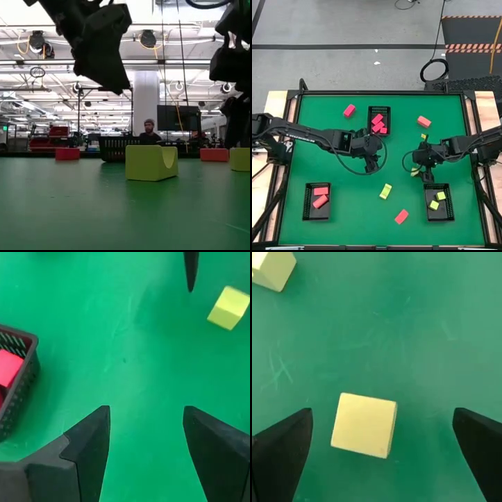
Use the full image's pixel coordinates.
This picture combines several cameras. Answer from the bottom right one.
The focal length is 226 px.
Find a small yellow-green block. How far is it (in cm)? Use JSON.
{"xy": [364, 424], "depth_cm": 12.6}
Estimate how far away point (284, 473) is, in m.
0.077
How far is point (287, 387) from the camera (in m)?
0.154
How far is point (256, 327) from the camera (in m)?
0.169
